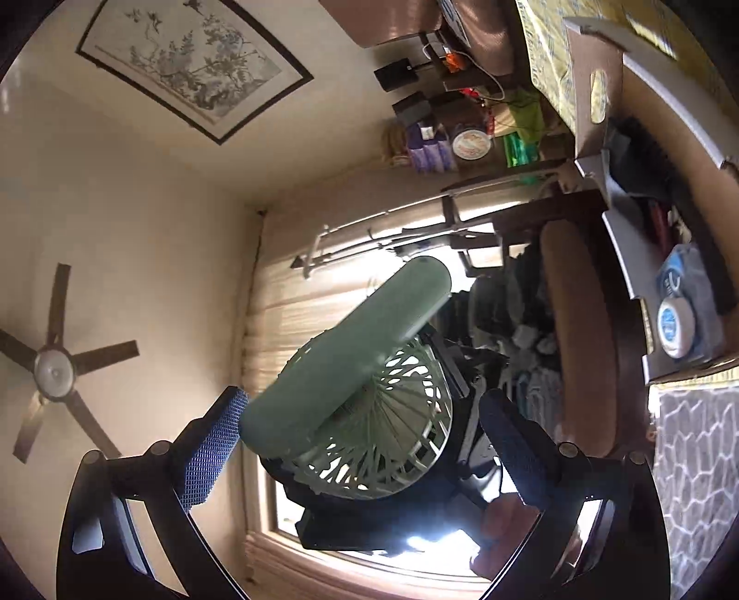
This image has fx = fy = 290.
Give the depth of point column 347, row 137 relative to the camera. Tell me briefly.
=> The camera is separated from point column 347, row 137 by 190cm.
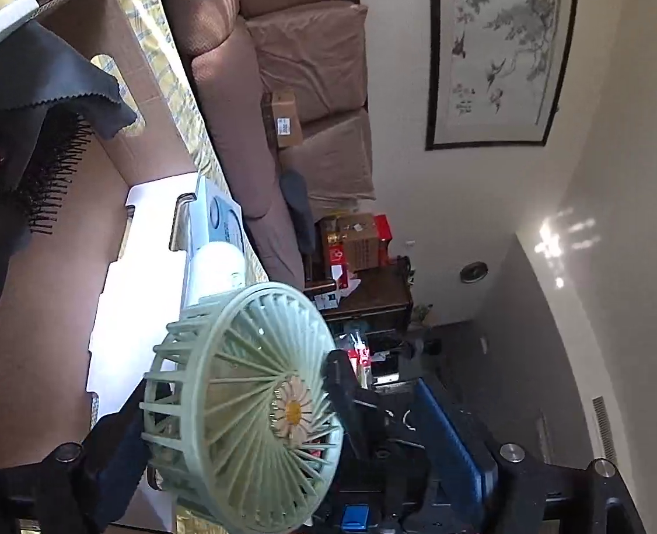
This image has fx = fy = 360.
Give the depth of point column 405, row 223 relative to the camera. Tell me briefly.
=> The camera is separated from point column 405, row 223 by 278cm.
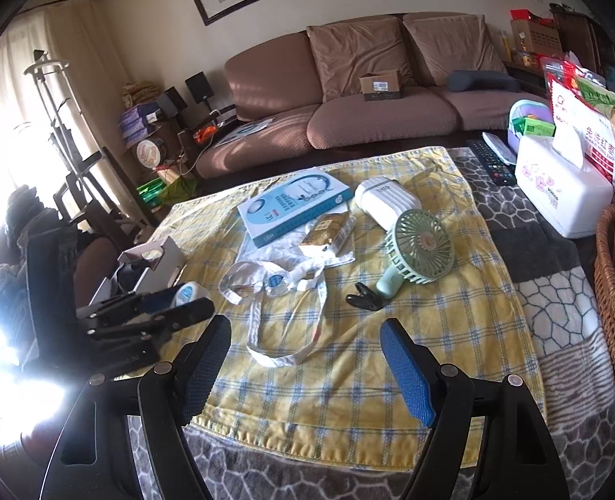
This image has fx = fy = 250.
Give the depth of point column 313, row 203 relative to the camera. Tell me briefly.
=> The camera is separated from point column 313, row 203 by 41cm.
